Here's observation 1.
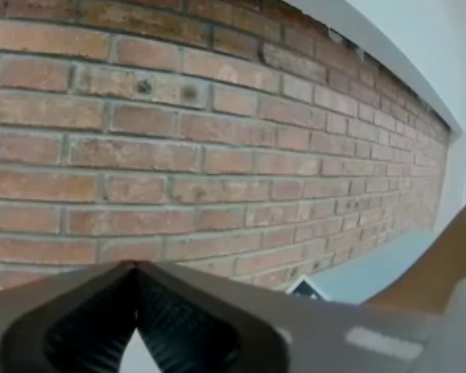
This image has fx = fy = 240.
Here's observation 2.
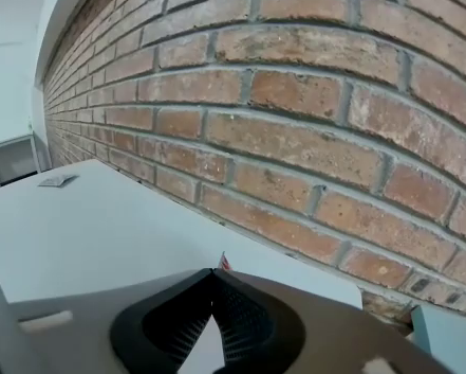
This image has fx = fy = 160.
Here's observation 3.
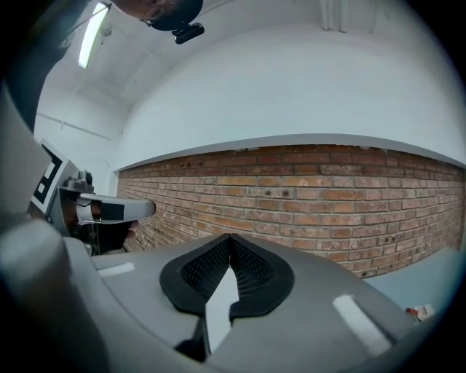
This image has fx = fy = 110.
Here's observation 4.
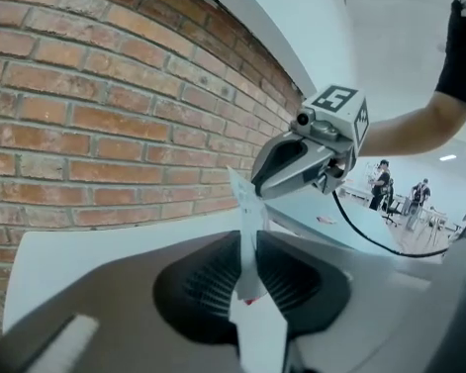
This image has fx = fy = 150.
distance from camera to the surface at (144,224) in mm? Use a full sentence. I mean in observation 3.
The surface at (144,224) lies at roughly 962 mm from the camera.
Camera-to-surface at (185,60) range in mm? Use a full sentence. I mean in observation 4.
The range from the camera to the surface at (185,60) is 303 mm.
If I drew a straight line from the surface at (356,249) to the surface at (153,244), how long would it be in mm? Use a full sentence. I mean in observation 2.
From the surface at (356,249) to the surface at (153,244) it is 286 mm.
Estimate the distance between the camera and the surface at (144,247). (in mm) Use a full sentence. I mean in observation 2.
The distance between the lens and the surface at (144,247) is 199 mm.
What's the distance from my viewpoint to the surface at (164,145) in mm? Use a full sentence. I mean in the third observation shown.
Measured from the camera, the surface at (164,145) is 726 mm away.
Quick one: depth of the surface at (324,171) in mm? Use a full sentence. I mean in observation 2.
The surface at (324,171) has a depth from the camera of 179 mm.
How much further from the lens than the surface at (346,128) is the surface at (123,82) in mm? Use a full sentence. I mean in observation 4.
The front-to-back separation from the surface at (346,128) back to the surface at (123,82) is 107 mm.
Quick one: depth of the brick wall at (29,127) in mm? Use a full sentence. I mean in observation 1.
From where the picture was taken, the brick wall at (29,127) is about 249 mm away.
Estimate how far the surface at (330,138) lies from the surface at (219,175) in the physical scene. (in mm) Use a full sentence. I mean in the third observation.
Measured point to point, the surface at (219,175) and the surface at (330,138) are 587 mm apart.
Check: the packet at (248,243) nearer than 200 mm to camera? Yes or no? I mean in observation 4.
yes
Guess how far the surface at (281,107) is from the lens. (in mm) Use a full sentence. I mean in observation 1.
The camera is separated from the surface at (281,107) by 539 mm.
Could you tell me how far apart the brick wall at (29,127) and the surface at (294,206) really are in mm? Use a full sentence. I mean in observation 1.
As the crow flies, the brick wall at (29,127) to the surface at (294,206) is 601 mm.
